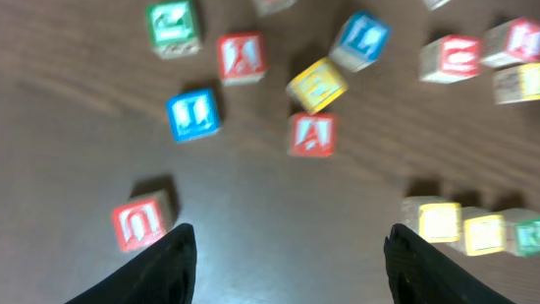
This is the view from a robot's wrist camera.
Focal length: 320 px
- Is the gripper's horizontal pixel coordinate smaller or larger than the blue-lettered wooden cube at (x=191, y=107)'s, when x is measured from the right edge of the camera image?
A: larger
B: smaller
- B: smaller
- If x-coordinates increased from the right edge toward the left edge, would the blue-lettered wooden cube at (x=191, y=107) have a higher x-coordinate than the yellow picture cube at (x=316, y=88)?
A: yes
B: no
- A: yes
